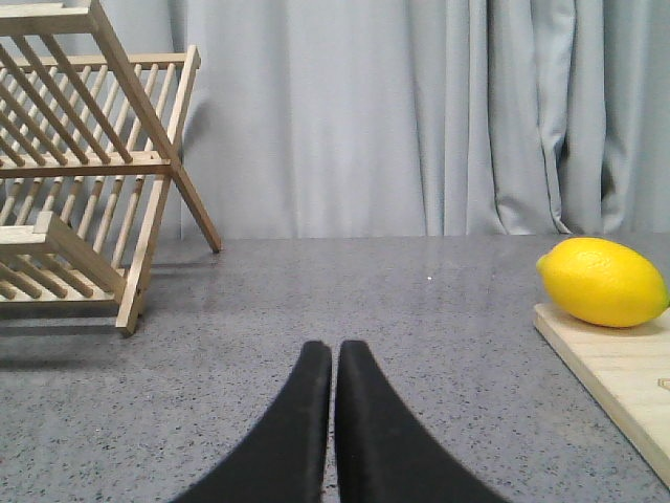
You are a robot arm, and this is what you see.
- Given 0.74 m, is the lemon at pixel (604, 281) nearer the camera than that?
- Yes
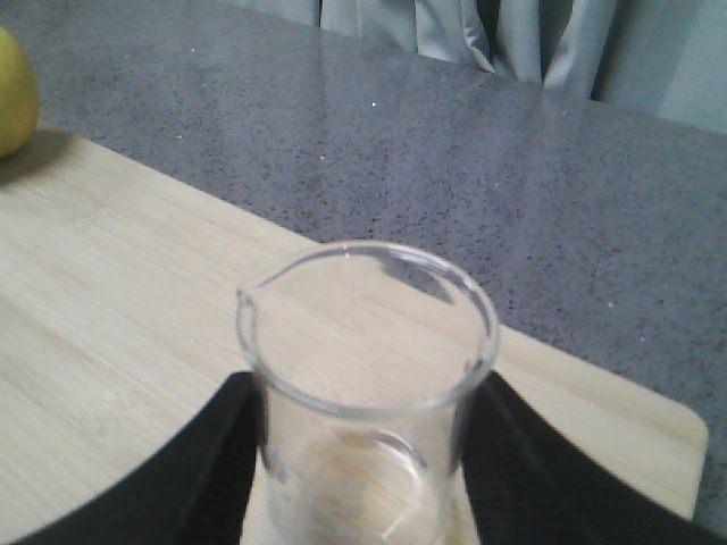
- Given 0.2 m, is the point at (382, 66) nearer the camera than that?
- No
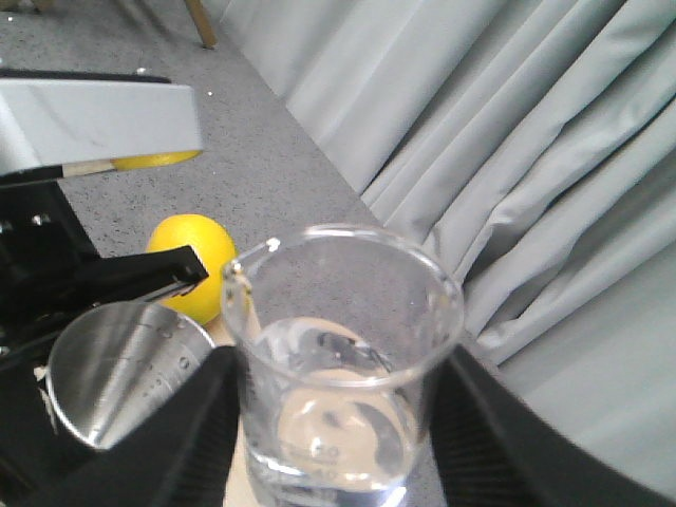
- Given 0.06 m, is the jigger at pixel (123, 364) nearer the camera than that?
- No
